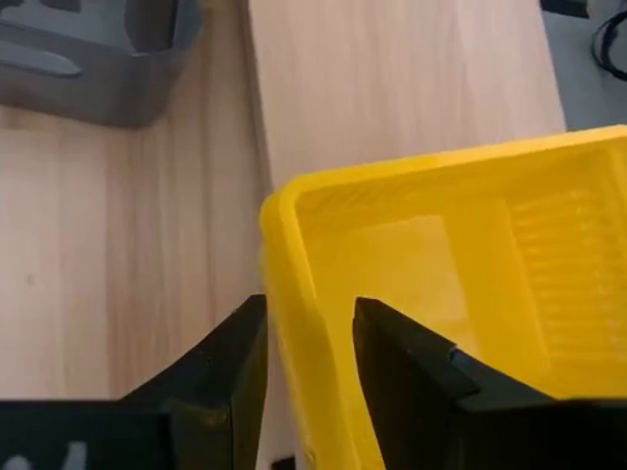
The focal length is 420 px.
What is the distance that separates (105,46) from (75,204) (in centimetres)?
8.6

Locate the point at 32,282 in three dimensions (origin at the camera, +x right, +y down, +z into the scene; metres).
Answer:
(-0.128, 0.022, 0.181)

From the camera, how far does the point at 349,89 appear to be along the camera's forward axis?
0.709 feet

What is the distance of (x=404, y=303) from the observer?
184mm

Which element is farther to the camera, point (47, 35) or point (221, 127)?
point (221, 127)

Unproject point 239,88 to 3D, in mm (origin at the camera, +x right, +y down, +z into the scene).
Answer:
(-43, -85, 241)

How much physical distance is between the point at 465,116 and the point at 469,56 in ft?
0.130

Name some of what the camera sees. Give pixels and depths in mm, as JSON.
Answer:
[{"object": "yellow basket", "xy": [487, 261], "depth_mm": 202}]

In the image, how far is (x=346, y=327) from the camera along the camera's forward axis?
0.174 meters

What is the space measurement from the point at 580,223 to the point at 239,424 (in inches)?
6.89

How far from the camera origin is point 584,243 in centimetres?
18.6

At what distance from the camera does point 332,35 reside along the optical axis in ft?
0.713

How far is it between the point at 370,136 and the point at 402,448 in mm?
165

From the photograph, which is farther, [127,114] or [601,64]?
[601,64]

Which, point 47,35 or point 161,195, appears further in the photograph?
point 161,195

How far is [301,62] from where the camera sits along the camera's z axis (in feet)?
0.680

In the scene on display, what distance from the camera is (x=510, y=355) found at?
0.645 feet

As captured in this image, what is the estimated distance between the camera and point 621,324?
0.184 m
